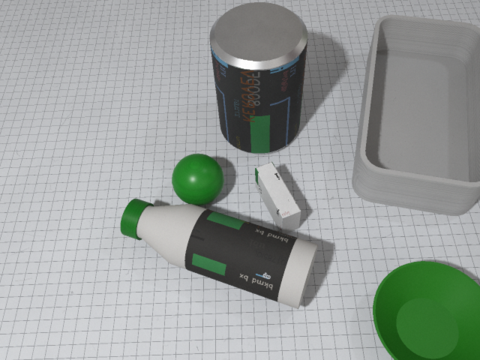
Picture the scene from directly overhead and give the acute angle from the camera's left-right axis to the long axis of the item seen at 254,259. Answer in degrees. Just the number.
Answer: 21
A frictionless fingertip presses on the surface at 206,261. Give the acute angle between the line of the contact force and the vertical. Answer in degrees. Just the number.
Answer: 55
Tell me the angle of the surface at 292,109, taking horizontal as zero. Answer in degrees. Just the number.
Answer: 90
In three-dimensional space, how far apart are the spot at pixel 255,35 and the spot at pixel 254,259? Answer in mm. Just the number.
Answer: 163
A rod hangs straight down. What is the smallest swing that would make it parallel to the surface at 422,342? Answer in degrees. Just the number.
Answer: 90
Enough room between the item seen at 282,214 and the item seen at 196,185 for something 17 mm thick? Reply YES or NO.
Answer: YES
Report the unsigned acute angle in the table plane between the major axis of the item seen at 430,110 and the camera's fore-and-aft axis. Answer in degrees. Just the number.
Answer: 17
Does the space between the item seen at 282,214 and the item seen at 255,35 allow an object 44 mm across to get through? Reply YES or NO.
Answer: NO
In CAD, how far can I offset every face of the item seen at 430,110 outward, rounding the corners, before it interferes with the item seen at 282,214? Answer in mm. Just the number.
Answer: 59
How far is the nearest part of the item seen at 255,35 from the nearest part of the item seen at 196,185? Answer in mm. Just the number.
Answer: 32
